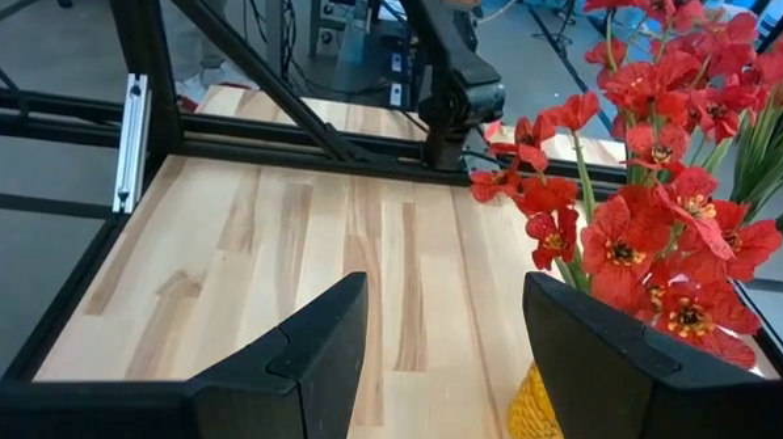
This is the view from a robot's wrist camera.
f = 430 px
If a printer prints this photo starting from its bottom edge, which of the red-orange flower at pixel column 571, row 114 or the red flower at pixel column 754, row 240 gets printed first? the red flower
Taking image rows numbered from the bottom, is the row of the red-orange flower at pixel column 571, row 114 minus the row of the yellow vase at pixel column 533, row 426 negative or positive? positive
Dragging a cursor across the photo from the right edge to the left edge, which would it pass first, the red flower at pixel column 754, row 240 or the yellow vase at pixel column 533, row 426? the red flower
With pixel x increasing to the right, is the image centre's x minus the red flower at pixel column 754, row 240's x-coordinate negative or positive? negative
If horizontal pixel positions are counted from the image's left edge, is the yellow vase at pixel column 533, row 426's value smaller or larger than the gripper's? larger
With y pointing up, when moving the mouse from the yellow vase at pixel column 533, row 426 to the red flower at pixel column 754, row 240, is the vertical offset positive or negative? positive
